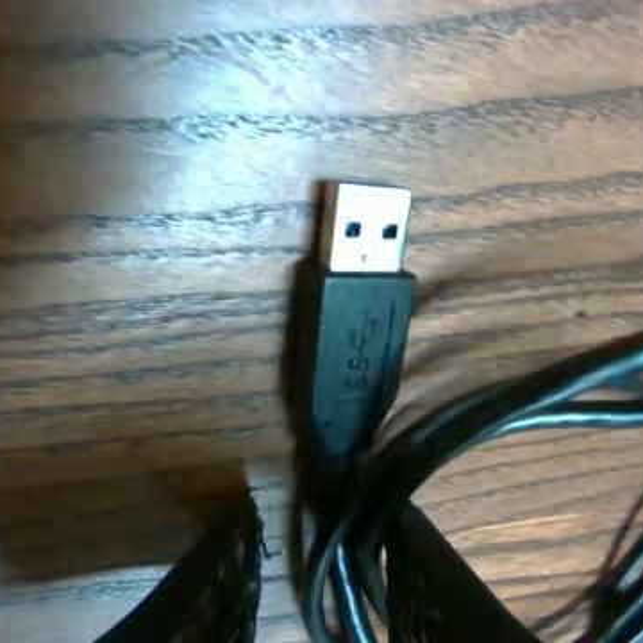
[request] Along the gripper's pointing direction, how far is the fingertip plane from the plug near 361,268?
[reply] around 0.4in
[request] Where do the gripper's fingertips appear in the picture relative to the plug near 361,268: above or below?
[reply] below
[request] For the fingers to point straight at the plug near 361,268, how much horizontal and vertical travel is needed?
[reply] right: 0.2in; up: 1.6in
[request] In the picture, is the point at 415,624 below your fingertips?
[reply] yes
